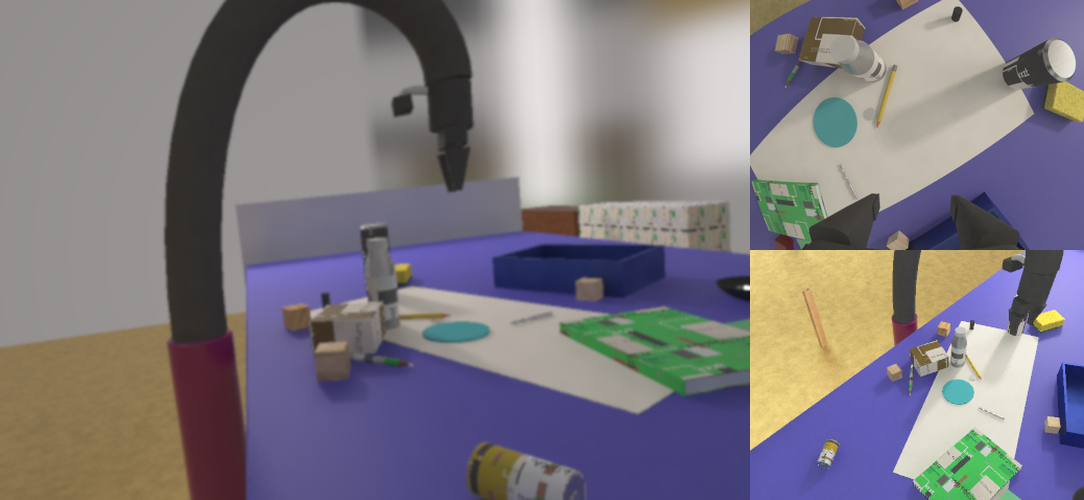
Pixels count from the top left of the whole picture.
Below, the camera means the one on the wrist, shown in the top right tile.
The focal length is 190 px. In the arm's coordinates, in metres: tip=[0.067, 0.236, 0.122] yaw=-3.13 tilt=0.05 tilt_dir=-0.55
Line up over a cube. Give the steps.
Cube: at (897, 242)
Going straight down, the gripper lands at: (921, 148)
Gap right in the image ≈ -0.036 m
Gap up in the image ≈ -0.177 m
Image right, in the arm's axes = (cos(yaw), sin(yaw)) = (cos(-3.13), sin(-3.13)) = (-1.000, -0.012)
Image up, in the arm's axes = (-sin(yaw), cos(yaw)) = (0.012, -1.000)
Move = gap right * image right + gap up * image up = -0.036 * (-1.000, -0.012) + (-0.177) * (0.012, -1.000) = (0.034, 0.177) m
Target = tip + move = (0.067, 0.236) + (0.034, 0.177) = (0.101, 0.413) m
Length of the move = sqrt(0.034^2 + 0.177^2) = 0.180 m
Lined up before the move (within 0.02 m)? 0.180 >= 0.02, so no
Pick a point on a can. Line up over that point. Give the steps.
Can: at (1041, 65)
Going straight down, the gripper lands at: (921, 148)
Gap right in the image ≈ 0.138 m
Gap up in the image ≈ 0.122 m
Image right, in the arm's axes = (cos(yaw), sin(yaw)) = (cos(-3.13), sin(-3.13)) = (-1.000, -0.012)
Image up, in the arm's axes = (-sin(yaw), cos(yaw)) = (0.012, -1.000)
Move = gap right * image right + gap up * image up = 0.138 * (-1.000, -0.012) + 0.122 * (0.012, -1.000) = (-0.137, -0.124) m
Target = tip + move = (0.067, 0.236) + (-0.137, -0.124) = (-0.070, 0.112) m
Length of the move = sqrt((-0.137)^2 + (-0.124)^2) = 0.185 m
Lined up before the move (within 0.02 m)? 0.185 >= 0.02, so no
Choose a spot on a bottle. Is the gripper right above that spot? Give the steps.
Bottle: at (858, 59)
Going straight down, the gripper lands at: (921, 148)
Gap right in the image ≈ -0.071 m
Gap up in the image ≈ 0.124 m
Image right, in the arm's axes = (cos(yaw), sin(yaw)) = (cos(-3.13), sin(-3.13)) = (-1.000, -0.012)
Image up, in the arm's axes = (-sin(yaw), cos(yaw)) = (0.012, -1.000)
Move = gap right * image right + gap up * image up = -0.071 * (-1.000, -0.012) + 0.124 * (0.012, -1.000) = (0.072, -0.123) m
Target = tip + move = (0.067, 0.236) + (0.072, -0.123) = (0.139, 0.113) m
Length of the move = sqrt(0.072^2 + (-0.123)^2) = 0.143 m
Lined up (within 0.02 m)? 0.143 >= 0.02, so no
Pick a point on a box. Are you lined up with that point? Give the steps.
Box: at (824, 37)
Going straight down, the gripper lands at: (921, 148)
Gap right in the image ≈ -0.158 m
Gap up in the image ≈ 0.184 m
Image right, in the arm's axes = (cos(yaw), sin(yaw)) = (cos(-3.13), sin(-3.13)) = (-1.000, -0.012)
Image up, in the arm's axes = (-sin(yaw), cos(yaw)) = (0.012, -1.000)
Move = gap right * image right + gap up * image up = -0.158 * (-1.000, -0.012) + 0.184 * (0.012, -1.000) = (0.160, -0.182) m
Target = tip + move = (0.067, 0.236) + (0.160, -0.182) = (0.227, 0.054) m
Length of the move = sqrt(0.160^2 + (-0.182)^2) = 0.242 m
Lined up (within 0.02 m)? 0.242 >= 0.02, so no
